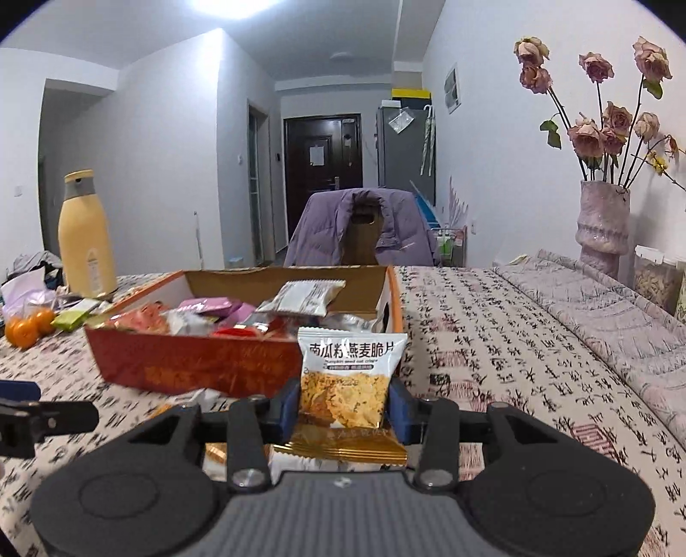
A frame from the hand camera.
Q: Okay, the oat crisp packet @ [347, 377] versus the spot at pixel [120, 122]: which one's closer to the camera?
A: The oat crisp packet @ [347, 377].
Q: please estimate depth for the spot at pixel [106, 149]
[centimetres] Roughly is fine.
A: 237cm.
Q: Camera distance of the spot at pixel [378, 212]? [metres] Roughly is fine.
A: 1.22m.
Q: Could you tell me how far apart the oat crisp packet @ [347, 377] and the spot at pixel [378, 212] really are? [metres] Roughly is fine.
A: 1.17m.
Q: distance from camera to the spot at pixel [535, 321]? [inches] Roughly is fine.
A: 16in.
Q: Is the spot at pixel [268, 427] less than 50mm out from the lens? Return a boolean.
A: False
